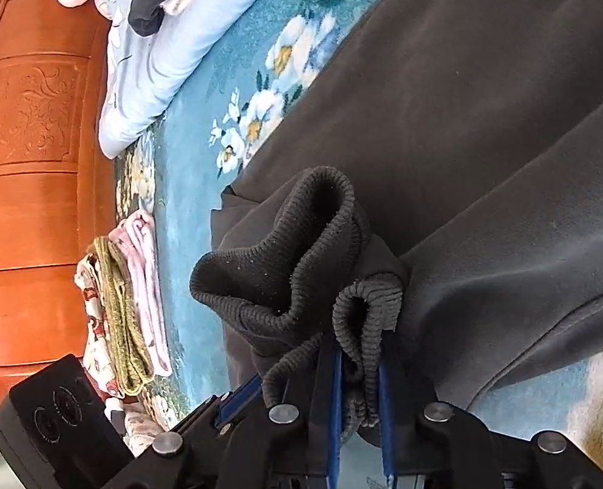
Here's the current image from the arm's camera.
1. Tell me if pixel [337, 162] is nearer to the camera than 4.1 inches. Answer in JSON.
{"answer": false}
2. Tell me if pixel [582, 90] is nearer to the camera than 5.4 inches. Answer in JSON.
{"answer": true}
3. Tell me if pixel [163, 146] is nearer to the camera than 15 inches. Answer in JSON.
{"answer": false}
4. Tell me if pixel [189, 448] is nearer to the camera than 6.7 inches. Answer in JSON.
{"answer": true}
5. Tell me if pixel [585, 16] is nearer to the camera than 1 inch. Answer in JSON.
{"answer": false}
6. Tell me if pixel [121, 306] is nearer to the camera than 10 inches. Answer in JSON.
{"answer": false}
